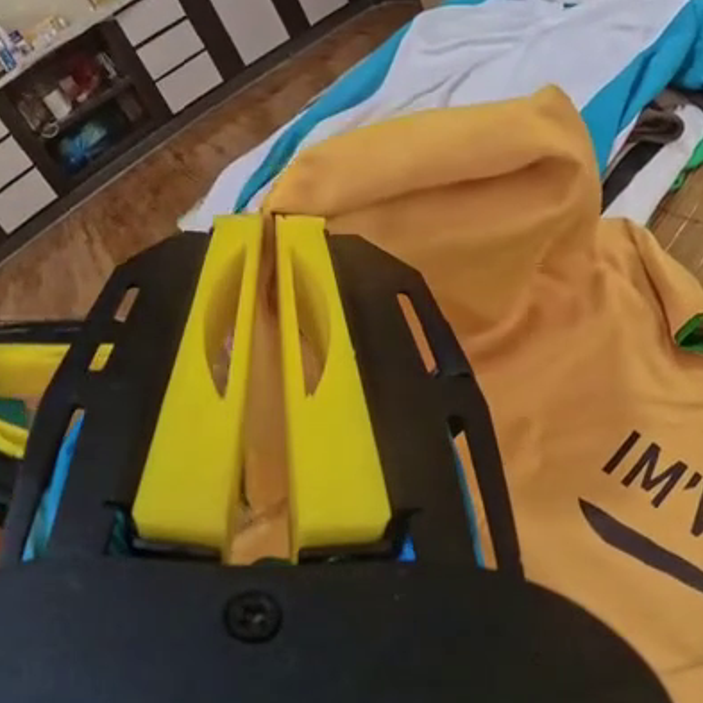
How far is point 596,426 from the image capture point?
34.6 centimetres

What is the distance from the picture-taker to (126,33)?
2292 millimetres

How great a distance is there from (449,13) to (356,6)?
2776 millimetres

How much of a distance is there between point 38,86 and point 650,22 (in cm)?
305.1

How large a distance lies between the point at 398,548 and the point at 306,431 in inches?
0.84

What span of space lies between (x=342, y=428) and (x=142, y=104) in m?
3.193

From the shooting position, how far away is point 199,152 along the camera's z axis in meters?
2.479

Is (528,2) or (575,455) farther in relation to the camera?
(528,2)

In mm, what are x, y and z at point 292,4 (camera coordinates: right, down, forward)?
(-308, -2229, 2742)

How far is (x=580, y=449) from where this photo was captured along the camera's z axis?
34.0 cm

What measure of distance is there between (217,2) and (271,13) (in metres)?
0.383

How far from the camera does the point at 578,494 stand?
32.5cm

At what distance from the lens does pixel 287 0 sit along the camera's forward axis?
8.880 ft

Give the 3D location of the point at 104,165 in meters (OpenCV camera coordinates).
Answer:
(-1.474, -1.080, 2.623)

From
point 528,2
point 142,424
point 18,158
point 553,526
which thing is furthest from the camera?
point 18,158

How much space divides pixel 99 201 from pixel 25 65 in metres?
0.915

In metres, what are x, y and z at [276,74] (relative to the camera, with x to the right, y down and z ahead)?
(-0.430, -1.724, 2.812)

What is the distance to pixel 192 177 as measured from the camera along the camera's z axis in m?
2.304

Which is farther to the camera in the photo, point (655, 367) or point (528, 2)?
point (528, 2)

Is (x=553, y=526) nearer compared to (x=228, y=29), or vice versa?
(x=553, y=526)

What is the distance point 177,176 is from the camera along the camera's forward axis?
7.817 ft

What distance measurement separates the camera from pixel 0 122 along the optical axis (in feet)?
7.062

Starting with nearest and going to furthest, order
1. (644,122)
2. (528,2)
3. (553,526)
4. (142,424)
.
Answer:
(142,424), (553,526), (644,122), (528,2)
